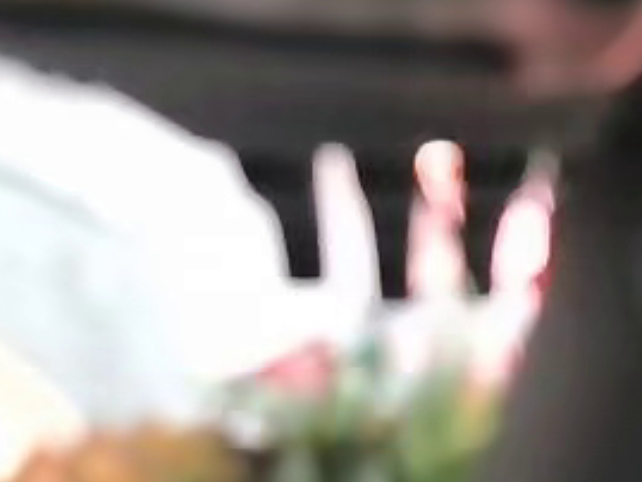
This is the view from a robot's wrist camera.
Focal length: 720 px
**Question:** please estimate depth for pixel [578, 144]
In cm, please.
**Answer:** 6.1 centimeters

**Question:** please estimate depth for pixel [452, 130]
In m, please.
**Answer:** 0.066 meters

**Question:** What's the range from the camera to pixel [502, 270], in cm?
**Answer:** 16.2 centimeters

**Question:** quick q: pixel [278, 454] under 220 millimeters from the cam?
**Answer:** yes

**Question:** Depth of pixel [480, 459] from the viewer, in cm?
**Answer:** 7.5 centimeters

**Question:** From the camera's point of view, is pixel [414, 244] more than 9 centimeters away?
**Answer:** yes

